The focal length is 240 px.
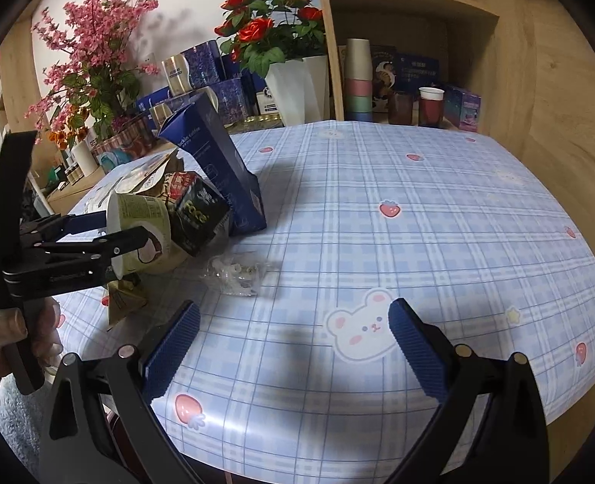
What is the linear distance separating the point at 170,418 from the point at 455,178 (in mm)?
434

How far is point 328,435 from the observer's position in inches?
4.33

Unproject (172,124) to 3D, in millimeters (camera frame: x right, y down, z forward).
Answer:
(-100, -93, 152)

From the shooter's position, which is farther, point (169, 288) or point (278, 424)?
point (169, 288)

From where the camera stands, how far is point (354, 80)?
17.34 inches

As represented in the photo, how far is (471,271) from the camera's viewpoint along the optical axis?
0.17 m

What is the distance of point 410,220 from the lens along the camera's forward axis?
0.23 meters

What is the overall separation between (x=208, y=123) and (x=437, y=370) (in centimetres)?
22.5

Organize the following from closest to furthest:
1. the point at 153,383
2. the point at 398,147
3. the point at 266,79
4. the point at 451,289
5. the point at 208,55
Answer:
the point at 153,383, the point at 451,289, the point at 398,147, the point at 266,79, the point at 208,55

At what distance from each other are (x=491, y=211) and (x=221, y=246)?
0.34 metres

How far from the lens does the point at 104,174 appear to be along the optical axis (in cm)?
76.0

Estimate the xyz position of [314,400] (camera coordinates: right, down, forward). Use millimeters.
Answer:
(12, 104, 129)

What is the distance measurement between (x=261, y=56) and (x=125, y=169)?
530 millimetres

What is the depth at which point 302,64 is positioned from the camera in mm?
410

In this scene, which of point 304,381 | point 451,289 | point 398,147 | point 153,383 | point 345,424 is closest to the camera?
point 153,383

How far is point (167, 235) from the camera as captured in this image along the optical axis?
0.20 metres

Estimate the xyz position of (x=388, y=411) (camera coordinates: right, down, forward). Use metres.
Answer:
(0.059, 0.110, 0.115)

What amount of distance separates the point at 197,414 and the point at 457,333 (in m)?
0.20

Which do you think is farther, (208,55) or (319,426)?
(208,55)

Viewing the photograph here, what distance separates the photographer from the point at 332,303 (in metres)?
0.18

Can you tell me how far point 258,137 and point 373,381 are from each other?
0.50 meters

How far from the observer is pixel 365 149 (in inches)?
14.77
